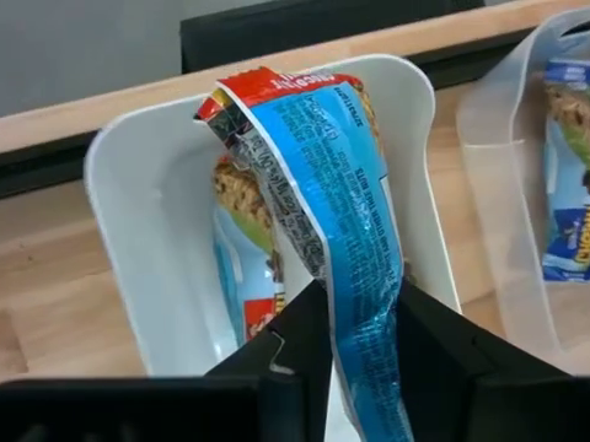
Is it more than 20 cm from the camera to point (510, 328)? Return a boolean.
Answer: True
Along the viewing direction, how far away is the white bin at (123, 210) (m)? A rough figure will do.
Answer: The white bin at (123, 210) sits about 0.16 m away.
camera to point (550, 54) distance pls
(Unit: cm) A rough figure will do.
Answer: Roughly 21 cm from the viewpoint.
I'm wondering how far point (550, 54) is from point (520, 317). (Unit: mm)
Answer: Around 158 mm, point to point.
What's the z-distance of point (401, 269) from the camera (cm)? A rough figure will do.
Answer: Depth: 9 cm.
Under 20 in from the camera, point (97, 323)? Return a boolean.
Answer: True
